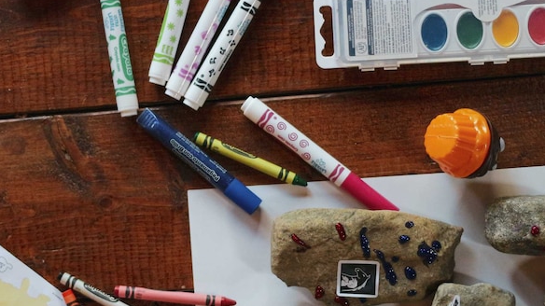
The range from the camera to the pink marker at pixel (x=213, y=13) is 77.8 cm.
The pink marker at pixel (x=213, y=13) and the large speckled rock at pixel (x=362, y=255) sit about 20.5 cm from each other.
